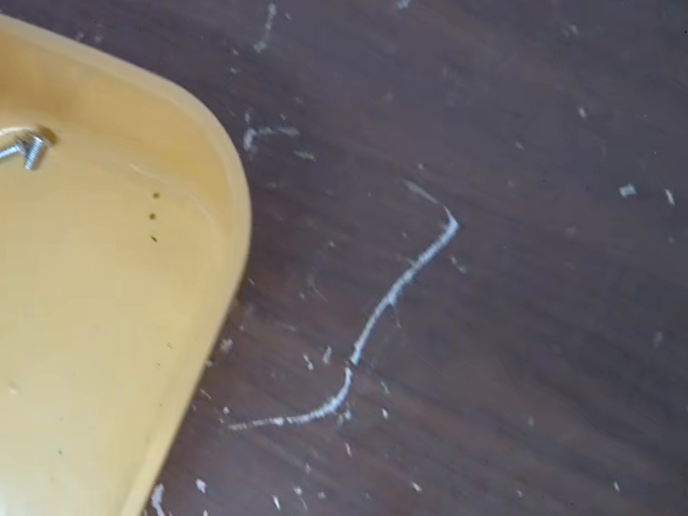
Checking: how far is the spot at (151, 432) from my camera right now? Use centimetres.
22.3 cm
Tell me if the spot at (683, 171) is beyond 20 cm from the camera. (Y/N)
Y
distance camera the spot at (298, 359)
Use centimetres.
23.8 cm
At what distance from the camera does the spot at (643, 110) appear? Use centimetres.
27.3 cm
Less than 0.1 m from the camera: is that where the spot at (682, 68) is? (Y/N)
N
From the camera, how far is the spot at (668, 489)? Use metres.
0.247 m
